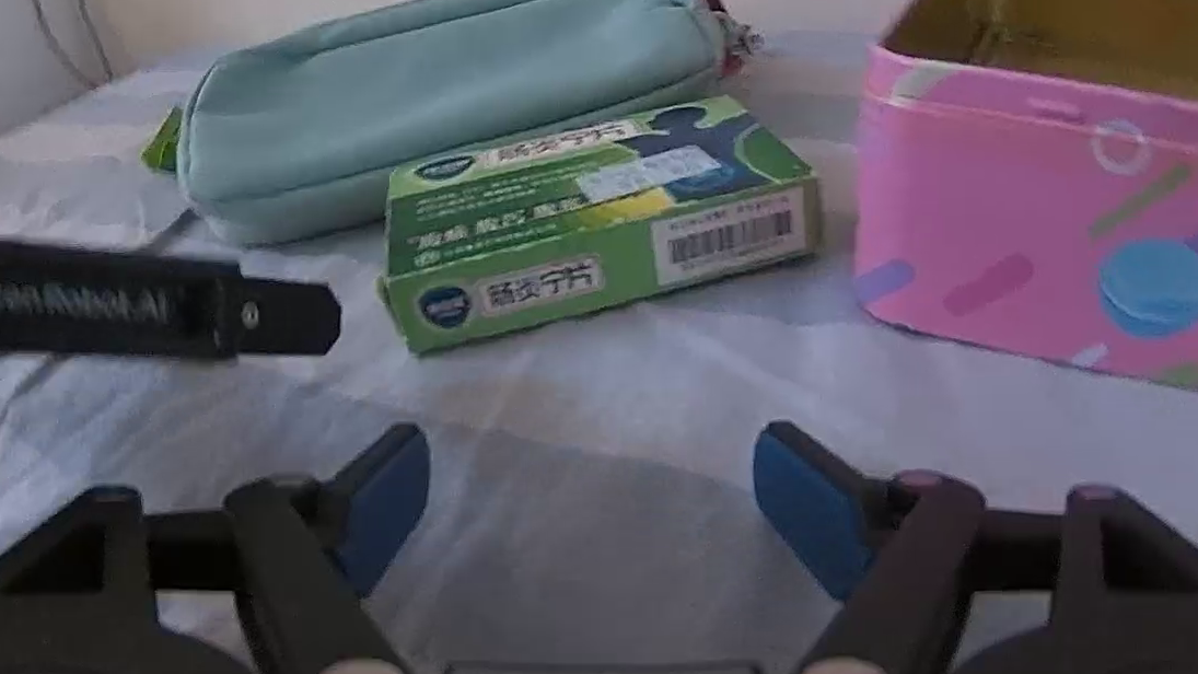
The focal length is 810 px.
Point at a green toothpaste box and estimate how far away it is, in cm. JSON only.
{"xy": [518, 235], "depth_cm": 21.7}
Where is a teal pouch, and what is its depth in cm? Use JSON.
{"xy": [299, 127], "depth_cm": 28.9}
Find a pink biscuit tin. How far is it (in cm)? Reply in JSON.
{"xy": [1119, 162], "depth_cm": 14.2}
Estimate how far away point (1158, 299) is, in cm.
14.9
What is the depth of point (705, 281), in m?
0.23
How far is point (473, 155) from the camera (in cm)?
26.2
